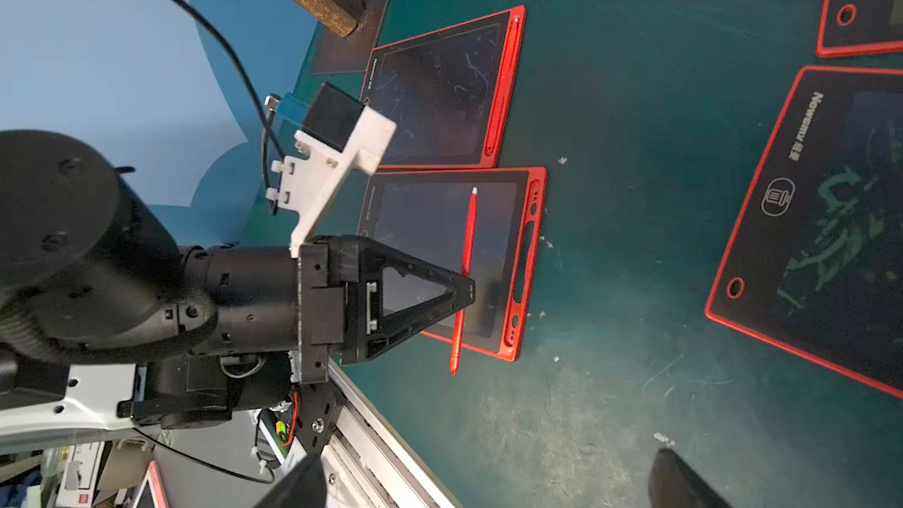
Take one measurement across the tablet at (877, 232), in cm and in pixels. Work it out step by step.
Real size ~ 15.0 cm
Edges: (871, 386), (885, 71)
Apparent size = sqrt((885 - 871)**2 + (386 - 71)**2) = 315 px
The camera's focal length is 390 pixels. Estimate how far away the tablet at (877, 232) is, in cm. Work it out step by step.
Distance = focal length * real size / apparent size = 390 * 15.0 / 315 = 18.6 cm
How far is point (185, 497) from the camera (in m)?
0.569
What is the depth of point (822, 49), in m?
0.222
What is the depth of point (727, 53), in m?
0.252
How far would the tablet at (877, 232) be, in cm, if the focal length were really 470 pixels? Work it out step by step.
Distance = focal length * real size / apparent size = 470 * 15.0 / 315 = 22.4 cm
